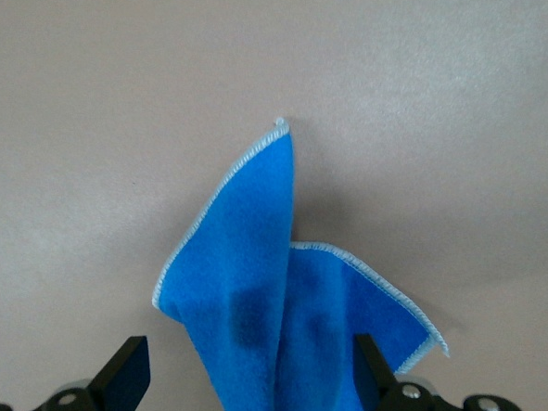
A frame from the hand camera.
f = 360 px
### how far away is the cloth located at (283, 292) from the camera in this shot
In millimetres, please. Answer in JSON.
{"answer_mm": 184}

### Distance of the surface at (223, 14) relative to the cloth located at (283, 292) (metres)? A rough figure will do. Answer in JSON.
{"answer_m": 0.17}

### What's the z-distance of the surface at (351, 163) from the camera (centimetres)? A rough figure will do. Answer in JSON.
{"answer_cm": 21}

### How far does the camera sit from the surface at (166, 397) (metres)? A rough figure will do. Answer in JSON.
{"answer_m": 0.26}

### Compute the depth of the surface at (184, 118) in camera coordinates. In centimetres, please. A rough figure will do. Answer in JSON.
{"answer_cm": 23}

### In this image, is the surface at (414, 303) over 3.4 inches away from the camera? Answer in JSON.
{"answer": true}

